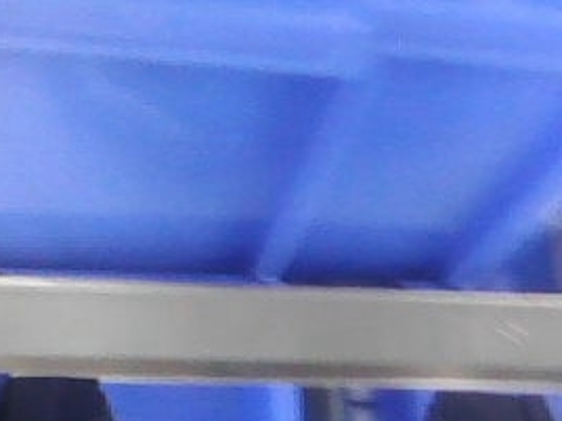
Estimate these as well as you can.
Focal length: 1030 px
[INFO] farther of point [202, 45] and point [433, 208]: point [433, 208]
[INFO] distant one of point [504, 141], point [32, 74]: point [504, 141]
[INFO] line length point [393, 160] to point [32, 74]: 4 inches
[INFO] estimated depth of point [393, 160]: 12 inches
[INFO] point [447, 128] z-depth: 11 inches
